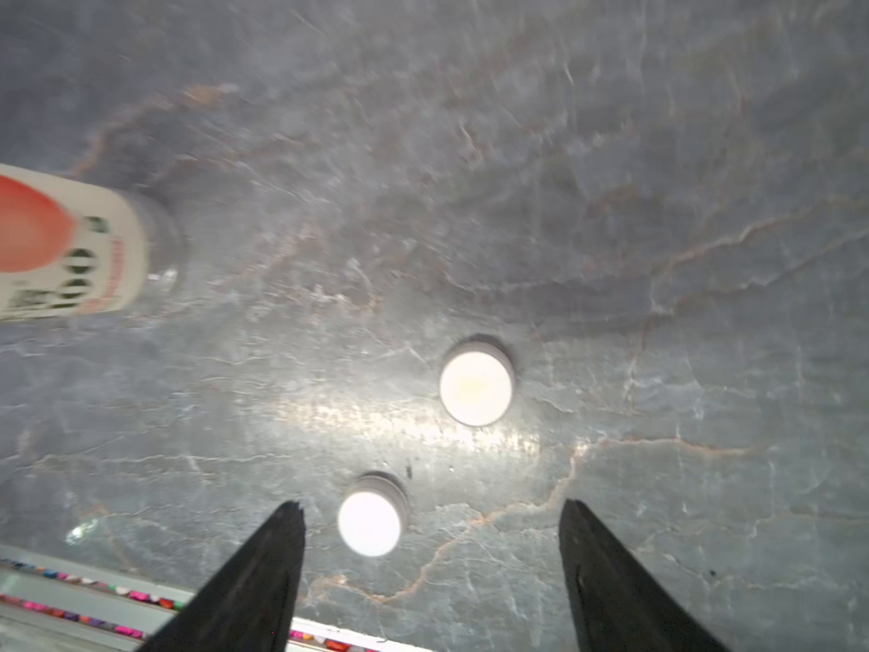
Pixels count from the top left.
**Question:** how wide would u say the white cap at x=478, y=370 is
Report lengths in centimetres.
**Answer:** 3.7 centimetres

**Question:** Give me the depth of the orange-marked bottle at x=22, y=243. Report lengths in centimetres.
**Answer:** 14.2 centimetres

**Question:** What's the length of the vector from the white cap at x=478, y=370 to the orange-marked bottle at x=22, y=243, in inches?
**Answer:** 7.7 inches

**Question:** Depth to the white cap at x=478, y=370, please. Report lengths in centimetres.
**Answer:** 18.5 centimetres

